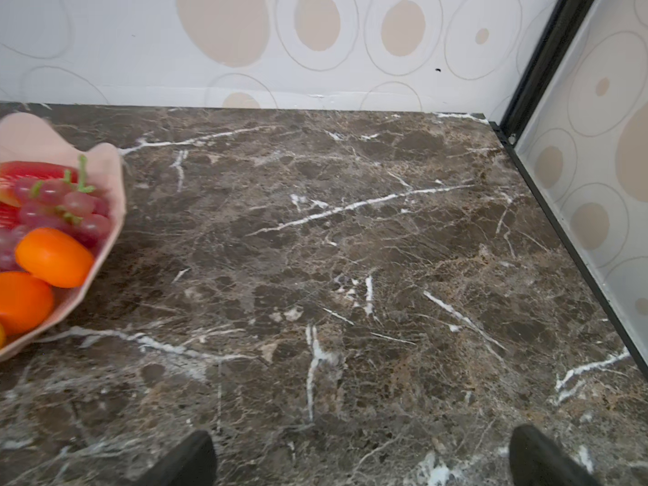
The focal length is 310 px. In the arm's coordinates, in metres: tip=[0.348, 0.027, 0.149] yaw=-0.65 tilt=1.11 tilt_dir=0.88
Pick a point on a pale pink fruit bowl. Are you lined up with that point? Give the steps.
Pale pink fruit bowl: at (23, 139)
Going straight down, the gripper lands at: (344, 481)
Offset right in the image: about -0.294 m
Offset up in the image: about 0.233 m
Image right, in the arm's axes = (cos(yaw), sin(yaw)) = (cos(-0.65), sin(-0.65)) = (0.796, -0.605)
Image up, in the arm's axes = (-sin(yaw), cos(yaw)) = (0.605, 0.796)
Move = offset right * image right + offset up * image up = -0.294 * (0.796, -0.605) + 0.233 * (0.605, 0.796) = (-0.093, 0.363) m
Target = tip + move = (0.348, 0.027) + (-0.093, 0.363) = (0.255, 0.390) m
Distance to move = sqrt((-0.093)^2 + 0.363^2) = 0.375 m
Lined up (within 0.02 m)? 0.375 >= 0.02, so no
